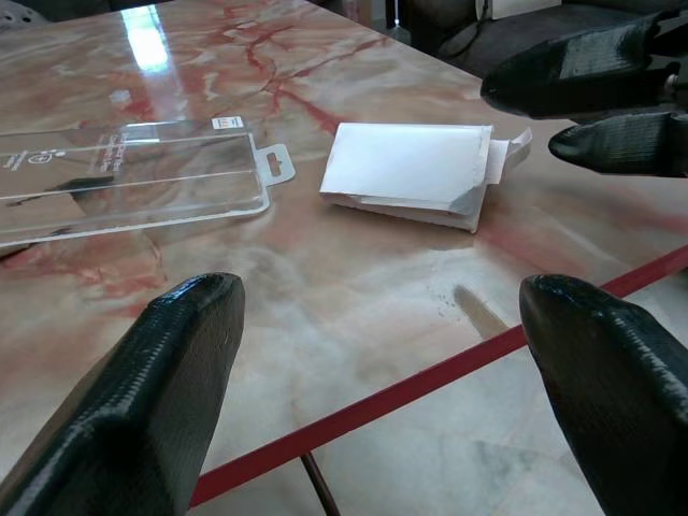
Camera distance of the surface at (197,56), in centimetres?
Around 51.3 centimetres.

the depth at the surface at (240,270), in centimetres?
21.8 centimetres.

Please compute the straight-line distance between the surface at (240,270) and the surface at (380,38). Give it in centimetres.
They're about 39.4 centimetres apart.

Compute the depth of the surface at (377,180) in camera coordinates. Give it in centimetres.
Roughly 24.1 centimetres.

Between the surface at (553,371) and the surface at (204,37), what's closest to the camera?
The surface at (553,371) is in front.

